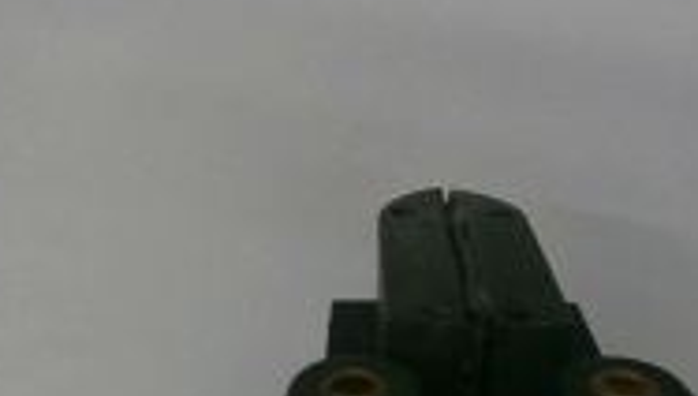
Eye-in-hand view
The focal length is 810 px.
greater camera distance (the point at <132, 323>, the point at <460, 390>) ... the point at <132, 323>
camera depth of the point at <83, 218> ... 0.159 m
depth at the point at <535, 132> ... 0.155 m
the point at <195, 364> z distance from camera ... 0.146 m
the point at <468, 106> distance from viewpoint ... 0.159 m
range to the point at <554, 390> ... 0.073 m
